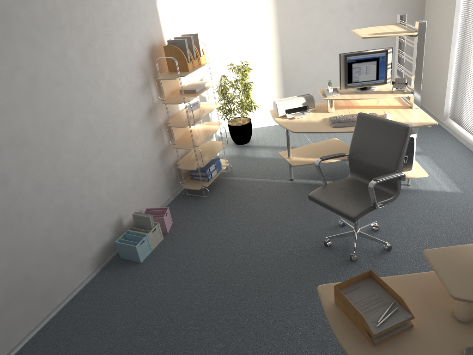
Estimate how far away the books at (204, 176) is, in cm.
479.7
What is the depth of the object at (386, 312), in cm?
190.8
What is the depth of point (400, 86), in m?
4.069
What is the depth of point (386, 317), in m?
1.879
